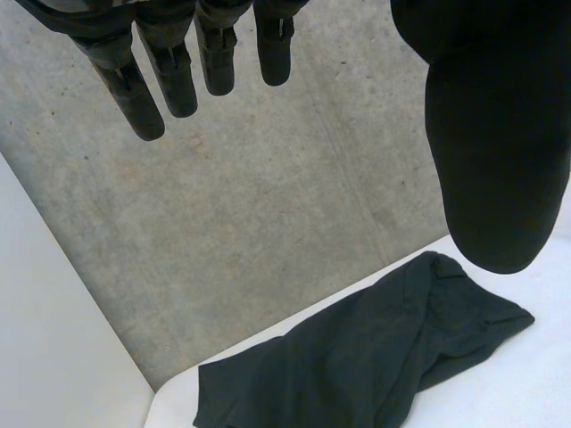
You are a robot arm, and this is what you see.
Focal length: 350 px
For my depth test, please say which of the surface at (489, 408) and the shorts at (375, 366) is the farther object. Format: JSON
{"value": "shorts at (375, 366)"}
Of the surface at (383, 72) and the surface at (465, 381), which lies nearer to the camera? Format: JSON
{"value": "surface at (465, 381)"}
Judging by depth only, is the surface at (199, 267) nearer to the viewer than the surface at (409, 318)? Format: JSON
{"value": false}
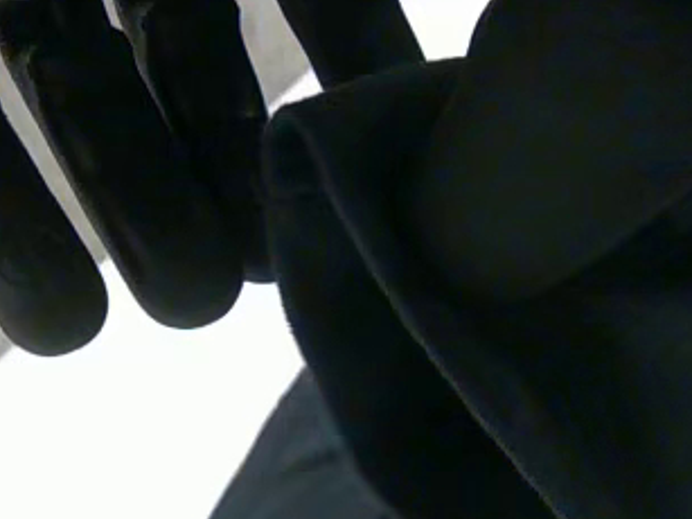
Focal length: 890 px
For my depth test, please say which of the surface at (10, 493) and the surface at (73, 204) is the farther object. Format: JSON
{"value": "surface at (73, 204)"}
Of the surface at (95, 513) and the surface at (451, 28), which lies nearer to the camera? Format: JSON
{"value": "surface at (95, 513)"}
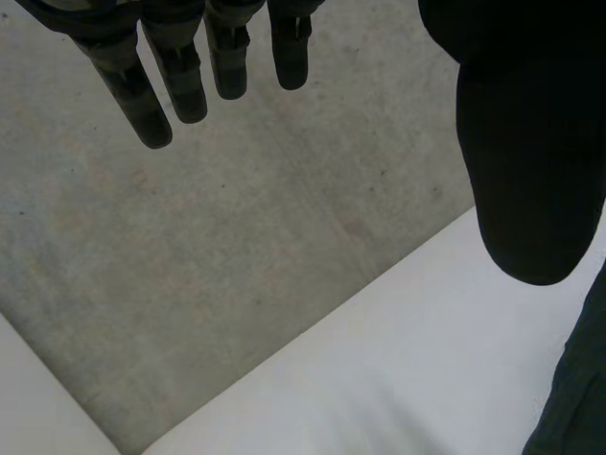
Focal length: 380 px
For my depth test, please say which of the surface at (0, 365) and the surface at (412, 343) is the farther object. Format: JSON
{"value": "surface at (0, 365)"}
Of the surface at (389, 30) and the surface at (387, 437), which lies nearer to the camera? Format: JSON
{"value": "surface at (387, 437)"}
